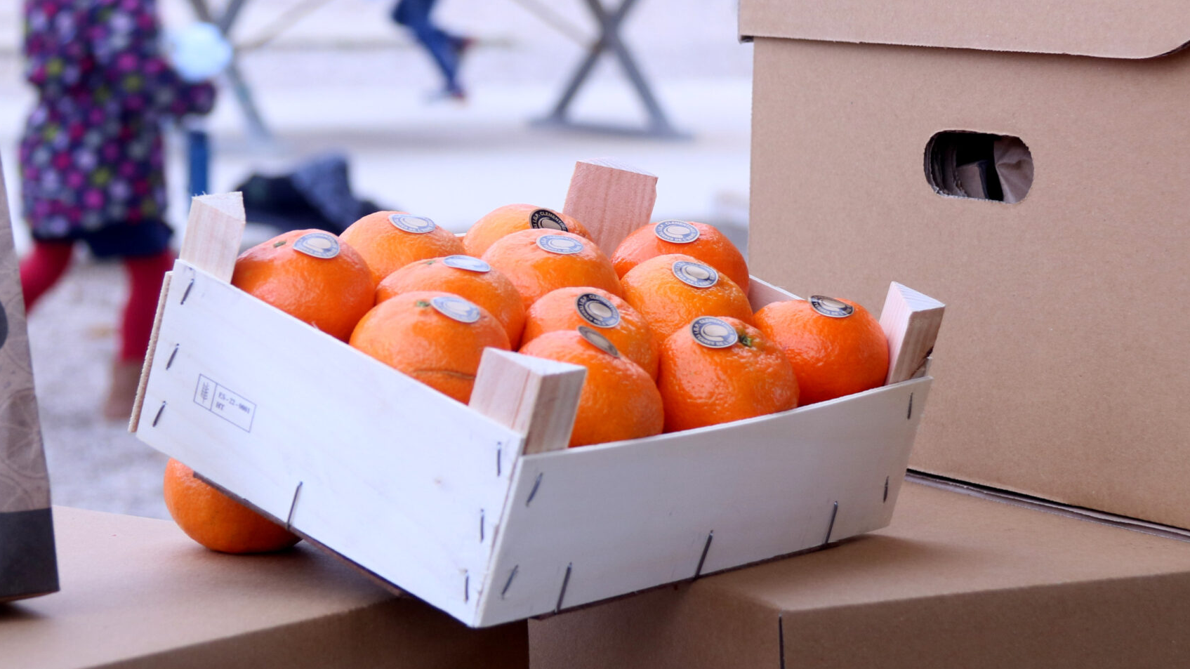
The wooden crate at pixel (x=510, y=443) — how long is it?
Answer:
The longest measurement of the wooden crate at pixel (x=510, y=443) is around 349 millimeters.
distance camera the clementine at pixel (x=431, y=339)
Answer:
The z-distance from the camera to the clementine at pixel (x=431, y=339) is 1167 millimeters.
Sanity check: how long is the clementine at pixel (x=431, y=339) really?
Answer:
From one end to the other, the clementine at pixel (x=431, y=339) is roughly 70 millimeters.
